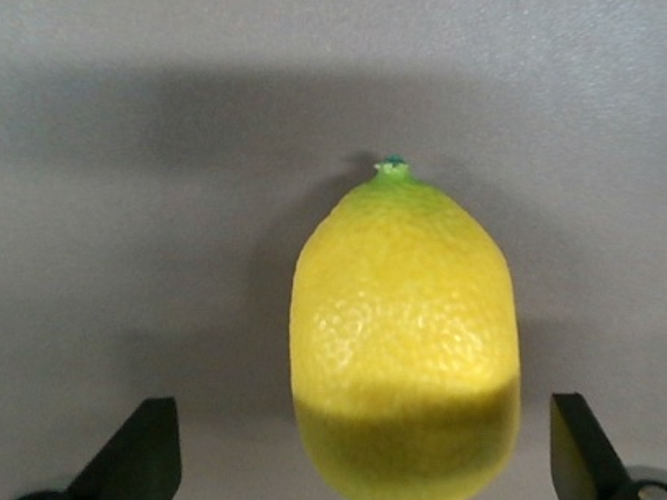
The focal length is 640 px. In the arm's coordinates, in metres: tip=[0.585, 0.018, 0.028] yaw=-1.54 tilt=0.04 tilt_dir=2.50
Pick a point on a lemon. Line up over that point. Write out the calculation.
Lemon: at (406, 352)
Going straight down, the gripper lands at: (366, 404)
Offset right in the image: about 0.012 m
Offset up in the image: about 0.025 m
Image right, in the arm's axes = (cos(yaw), sin(yaw)) = (cos(-1.54), sin(-1.54)) = (0.031, -1.000)
Image up, in the arm's axes = (-sin(yaw), cos(yaw)) = (1.000, 0.031)
Move = offset right * image right + offset up * image up = 0.012 * (0.031, -1.000) + 0.025 * (1.000, 0.031) = (0.025, -0.011) m
Target = tip + move = (0.585, 0.018) + (0.025, -0.011) = (0.610, 0.007) m
Distance to move = sqrt(0.025^2 + (-0.011)^2) = 0.027 m
Already lined up (within 0.02 m)? 0.027 >= 0.02, so no
